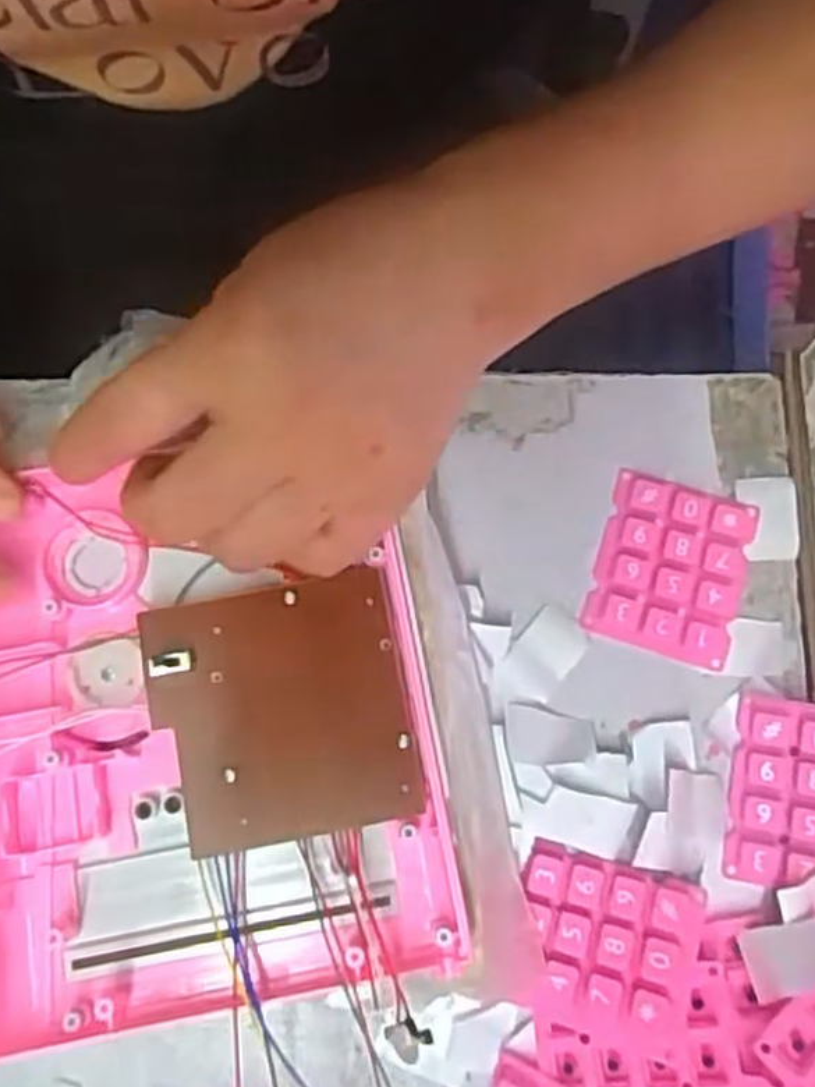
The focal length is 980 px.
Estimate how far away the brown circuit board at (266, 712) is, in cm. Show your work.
Edge pixels: (256, 588), (306, 840)
Actual size ~ 7.5 cm
Apparent size = sqrt((306 - 256)**2 + (840 - 588)**2) = 257 px
Distance from the camera = focal length * actual size / apparent size = 980 * 7.5 / 257 = 28.6 cm
